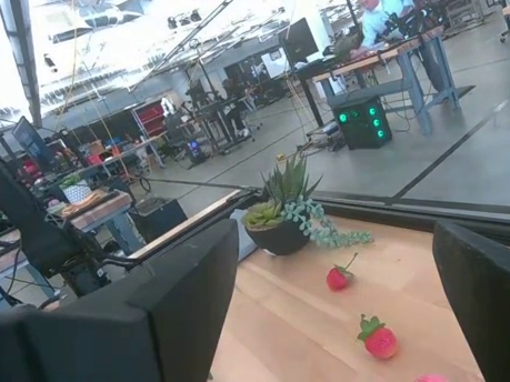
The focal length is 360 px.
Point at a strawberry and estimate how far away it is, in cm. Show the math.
Location: (378, 337)
Opposite edges: (361, 322), (393, 354)
Span in pixels = √((393 − 361)² + (354 − 322)²) = 45 px
Actual span ≈ 3.9 cm
Depth = focal length × actual span ÷ span in pixels = 360 × 3.9 ÷ 45 = 31.2 cm
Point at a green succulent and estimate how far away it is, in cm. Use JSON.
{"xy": [261, 219], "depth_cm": 53.1}
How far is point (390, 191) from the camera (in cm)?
265.0
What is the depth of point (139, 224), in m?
2.646
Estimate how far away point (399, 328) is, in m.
0.333
